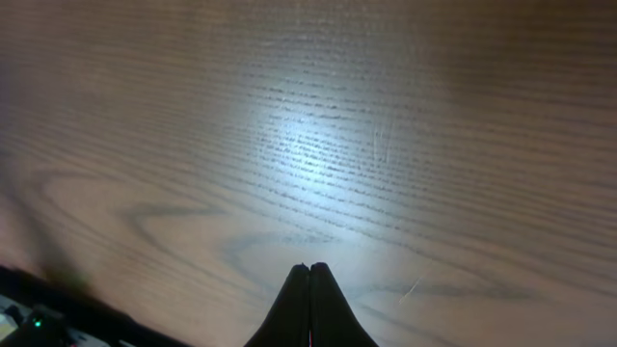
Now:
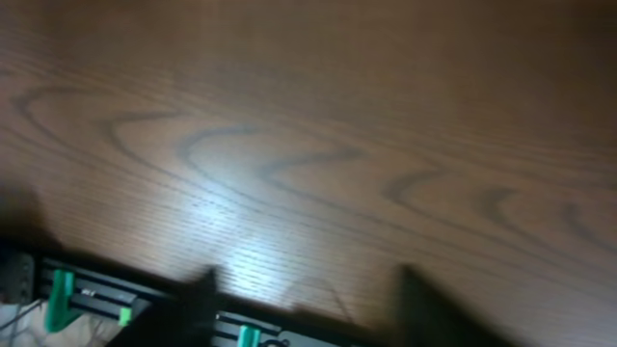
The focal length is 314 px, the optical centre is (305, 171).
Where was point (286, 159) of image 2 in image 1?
[390, 286]
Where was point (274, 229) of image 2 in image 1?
out of view
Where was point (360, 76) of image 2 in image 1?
[562, 163]
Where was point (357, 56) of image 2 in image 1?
[561, 119]
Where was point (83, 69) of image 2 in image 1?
[77, 149]
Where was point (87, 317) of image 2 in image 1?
out of view
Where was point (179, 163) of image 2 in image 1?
[230, 269]
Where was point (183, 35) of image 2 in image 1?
[184, 93]
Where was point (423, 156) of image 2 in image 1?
out of view
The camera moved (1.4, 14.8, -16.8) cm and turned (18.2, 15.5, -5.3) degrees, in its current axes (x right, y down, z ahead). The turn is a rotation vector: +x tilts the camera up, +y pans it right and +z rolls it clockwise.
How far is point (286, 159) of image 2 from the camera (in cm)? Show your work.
Match in image 1: (390, 286)
Lens distortion: small
Without the rotation = (390, 286) rotated by (-18.2, -15.5, 5.3) degrees = (293, 417)
Shift in y = 417 - 159 = 258 px
Pixels from centre = 417 - 171 = 246 px
Depth = (focal length * move down - pixels from centre * move ahead) / shift = (314 * 14.8 - 246 * (-16.8)) / 258 = (4647.2 - (-4132.8)) / 258 = 8780 / 258 = 34.0 cm
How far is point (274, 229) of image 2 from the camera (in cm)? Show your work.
Match in image 1: out of view, so can't triangulate
Depth by eye ≈ 35.2 cm
